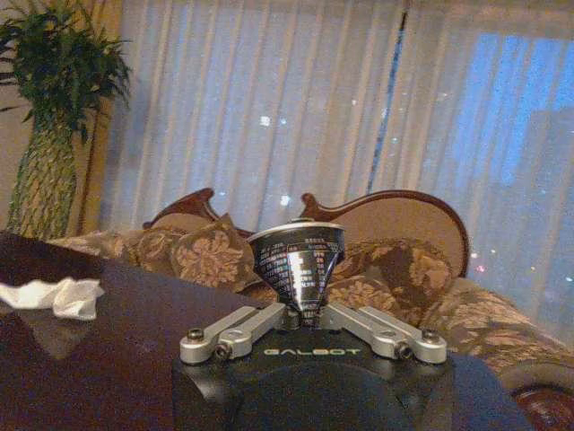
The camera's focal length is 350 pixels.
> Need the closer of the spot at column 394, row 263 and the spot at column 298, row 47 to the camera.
The spot at column 394, row 263.
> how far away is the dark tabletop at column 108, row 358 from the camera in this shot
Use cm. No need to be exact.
34 cm.
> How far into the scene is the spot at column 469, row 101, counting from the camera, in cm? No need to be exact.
224 cm.
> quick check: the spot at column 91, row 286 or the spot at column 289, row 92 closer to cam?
The spot at column 91, row 286.
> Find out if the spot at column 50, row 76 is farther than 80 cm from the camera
Yep.
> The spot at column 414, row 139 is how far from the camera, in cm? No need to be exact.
232 cm.
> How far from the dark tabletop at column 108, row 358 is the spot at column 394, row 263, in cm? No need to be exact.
131 cm.
